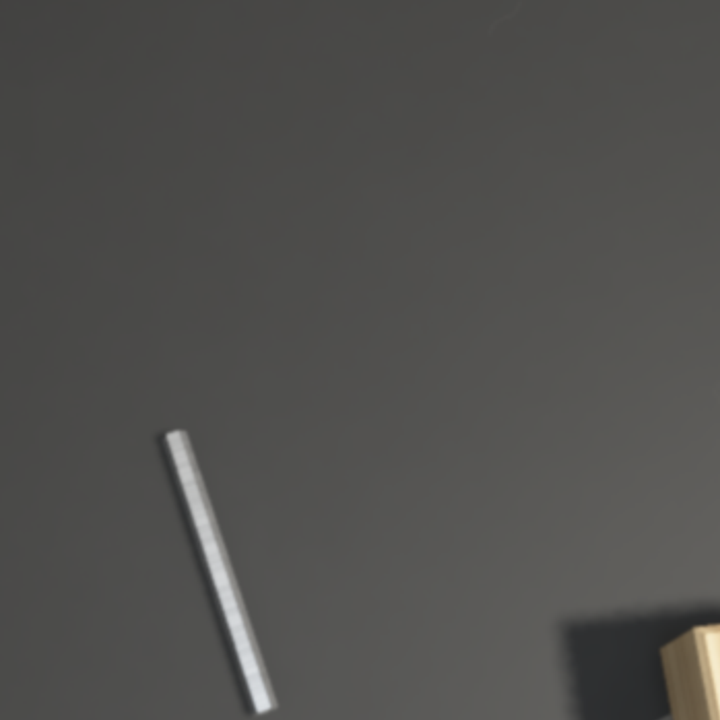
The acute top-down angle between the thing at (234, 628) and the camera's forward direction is 18 degrees.
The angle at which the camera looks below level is 71 degrees.
